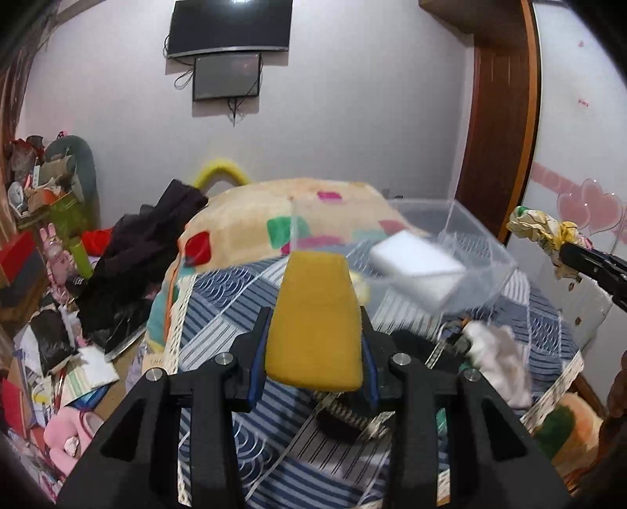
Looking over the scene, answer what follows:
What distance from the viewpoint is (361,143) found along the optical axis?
1600 mm

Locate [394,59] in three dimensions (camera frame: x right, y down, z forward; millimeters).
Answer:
(597, -1441, 1285)

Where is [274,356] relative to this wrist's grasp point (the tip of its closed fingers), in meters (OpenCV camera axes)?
(-0.015, 0.006, -0.042)

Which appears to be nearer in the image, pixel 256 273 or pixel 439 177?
pixel 256 273

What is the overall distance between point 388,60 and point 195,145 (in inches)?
57.82

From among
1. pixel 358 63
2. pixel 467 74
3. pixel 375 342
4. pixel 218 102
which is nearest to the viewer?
pixel 375 342

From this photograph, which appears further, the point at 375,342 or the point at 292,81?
the point at 292,81

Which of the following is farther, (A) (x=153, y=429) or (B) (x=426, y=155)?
(B) (x=426, y=155)

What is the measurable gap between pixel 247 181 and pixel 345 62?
3.488 feet

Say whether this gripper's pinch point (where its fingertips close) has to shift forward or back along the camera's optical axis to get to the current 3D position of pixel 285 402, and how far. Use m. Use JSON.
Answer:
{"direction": "forward", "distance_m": 0.048}

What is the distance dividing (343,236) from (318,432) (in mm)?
264

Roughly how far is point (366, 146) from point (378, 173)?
254mm

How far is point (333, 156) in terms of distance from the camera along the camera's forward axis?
159.3 centimetres

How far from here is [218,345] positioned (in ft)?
0.727

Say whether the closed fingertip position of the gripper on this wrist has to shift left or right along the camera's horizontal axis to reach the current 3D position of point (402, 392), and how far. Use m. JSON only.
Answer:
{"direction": "right", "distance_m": 0.027}

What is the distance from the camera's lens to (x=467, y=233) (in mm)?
299

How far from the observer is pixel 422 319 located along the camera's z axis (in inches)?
9.71

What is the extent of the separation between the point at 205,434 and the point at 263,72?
1.599m

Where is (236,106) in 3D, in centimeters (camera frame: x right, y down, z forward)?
(-47.0, -88.4, 120.3)

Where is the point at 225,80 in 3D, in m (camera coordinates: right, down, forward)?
(-0.500, -0.972, 1.037)

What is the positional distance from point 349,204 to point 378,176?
1641 mm

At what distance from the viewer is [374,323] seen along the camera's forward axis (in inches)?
9.59

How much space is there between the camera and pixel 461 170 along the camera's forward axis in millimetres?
1941

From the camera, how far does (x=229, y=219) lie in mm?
575

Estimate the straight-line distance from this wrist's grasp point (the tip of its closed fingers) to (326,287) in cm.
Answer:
3.0

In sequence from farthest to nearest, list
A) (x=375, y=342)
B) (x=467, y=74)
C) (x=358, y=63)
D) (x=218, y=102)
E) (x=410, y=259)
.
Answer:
1. (x=467, y=74)
2. (x=358, y=63)
3. (x=218, y=102)
4. (x=410, y=259)
5. (x=375, y=342)

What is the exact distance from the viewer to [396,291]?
21.1 centimetres
